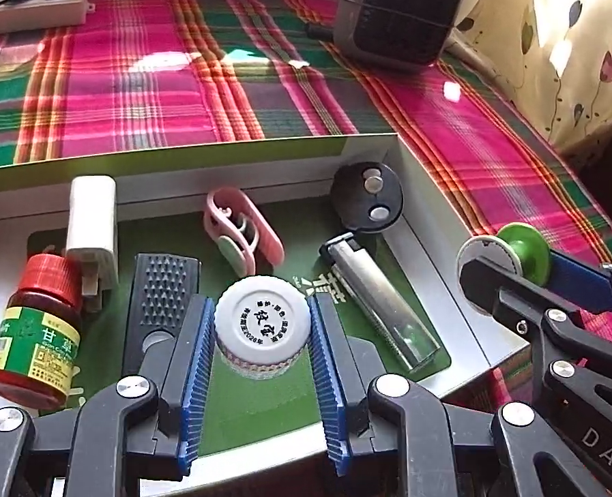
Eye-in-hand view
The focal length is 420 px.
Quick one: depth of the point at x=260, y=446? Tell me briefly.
15.3 centimetres from the camera.
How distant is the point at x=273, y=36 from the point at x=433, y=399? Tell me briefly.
Looks like 38.0 centimetres.
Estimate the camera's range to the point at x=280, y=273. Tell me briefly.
20.6 centimetres, roughly.
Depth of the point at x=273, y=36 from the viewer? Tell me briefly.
Estimated at 37.2 centimetres.
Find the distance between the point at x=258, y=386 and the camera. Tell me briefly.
Roughly 16.9 centimetres from the viewpoint.
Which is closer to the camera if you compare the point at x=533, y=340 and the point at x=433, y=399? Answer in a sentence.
The point at x=433, y=399 is closer to the camera.
